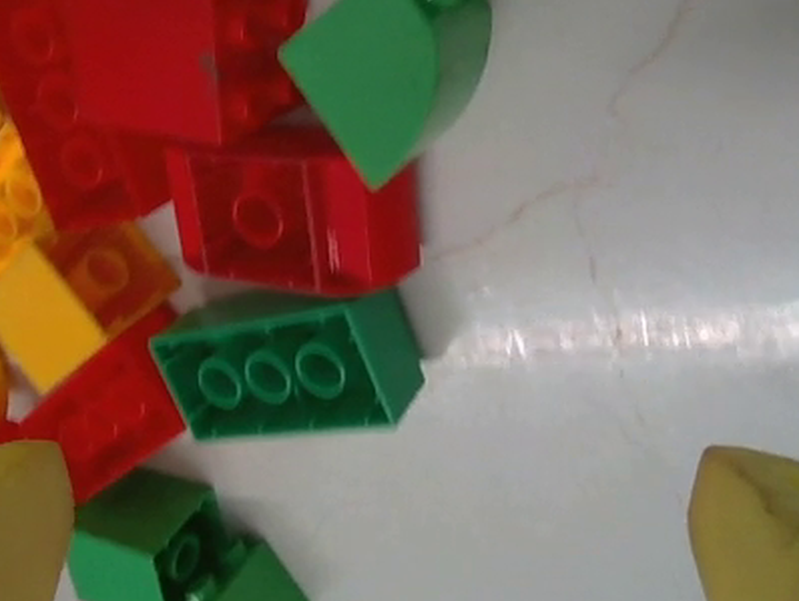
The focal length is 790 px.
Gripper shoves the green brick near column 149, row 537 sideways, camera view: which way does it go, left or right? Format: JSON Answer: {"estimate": "left"}
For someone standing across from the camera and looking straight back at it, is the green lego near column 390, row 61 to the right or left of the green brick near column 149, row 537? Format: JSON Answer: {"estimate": "left"}
